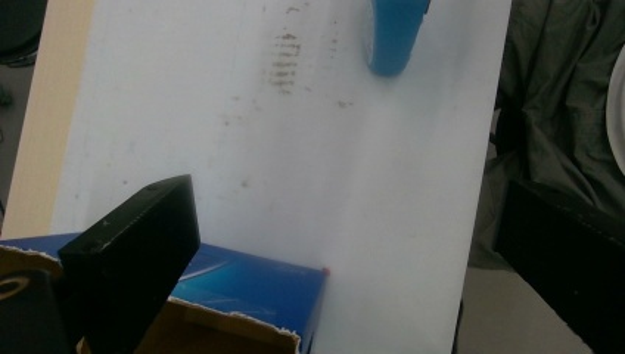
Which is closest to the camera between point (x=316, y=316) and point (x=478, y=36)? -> Point (x=316, y=316)
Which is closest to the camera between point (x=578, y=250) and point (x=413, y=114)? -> Point (x=578, y=250)
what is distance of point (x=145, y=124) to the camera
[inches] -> 15.4 inches
